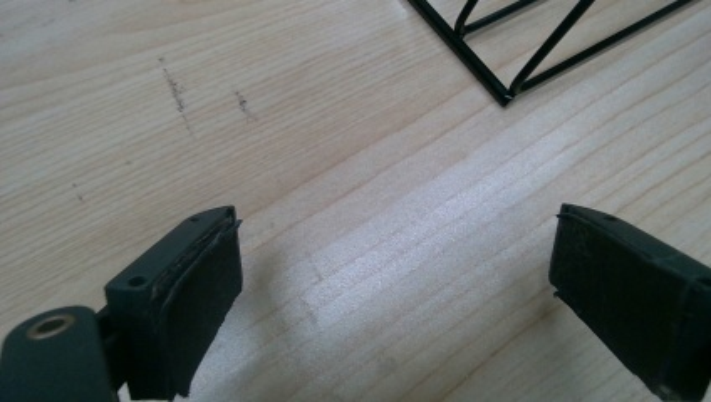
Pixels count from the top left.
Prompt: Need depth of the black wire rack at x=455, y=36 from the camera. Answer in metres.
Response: 0.140 meters

